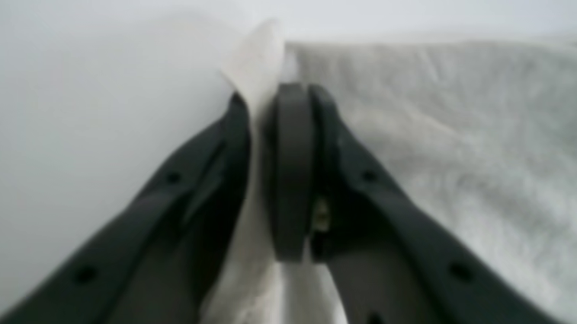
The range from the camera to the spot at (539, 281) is 14 cm.
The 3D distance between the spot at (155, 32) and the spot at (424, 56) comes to 8 cm.
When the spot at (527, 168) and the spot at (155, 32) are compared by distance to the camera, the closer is the spot at (155, 32).
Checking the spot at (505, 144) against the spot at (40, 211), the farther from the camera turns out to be the spot at (505, 144).
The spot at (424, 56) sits 13 cm from the camera.
